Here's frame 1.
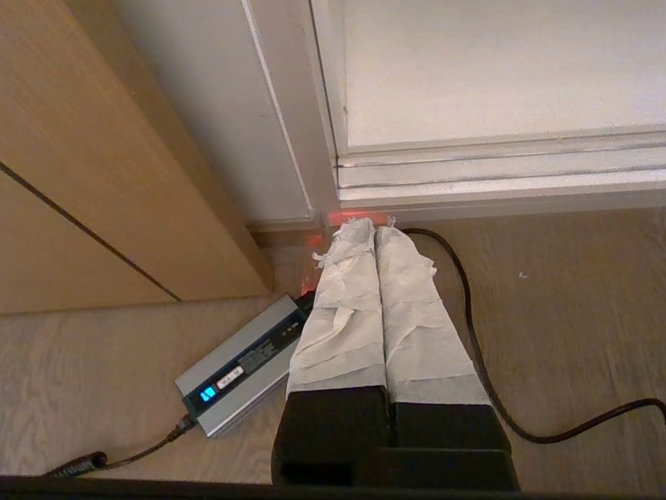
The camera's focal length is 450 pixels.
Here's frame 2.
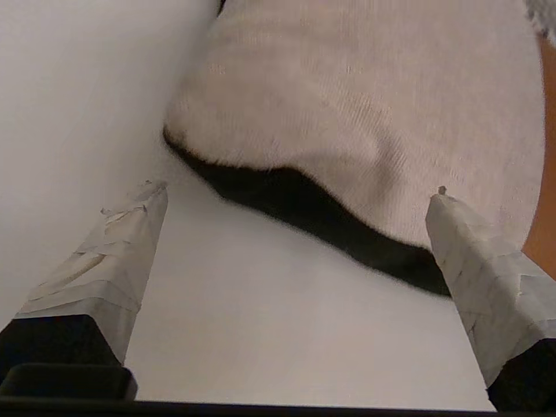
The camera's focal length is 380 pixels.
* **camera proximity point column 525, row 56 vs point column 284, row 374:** point column 284, row 374
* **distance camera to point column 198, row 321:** 21 cm
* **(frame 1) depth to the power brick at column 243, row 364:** 67 cm
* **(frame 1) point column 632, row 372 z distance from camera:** 66 cm
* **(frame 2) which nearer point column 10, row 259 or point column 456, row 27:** point column 10, row 259
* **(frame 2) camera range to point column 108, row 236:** 11 cm
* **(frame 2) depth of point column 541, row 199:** 26 cm
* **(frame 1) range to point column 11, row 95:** 33 cm
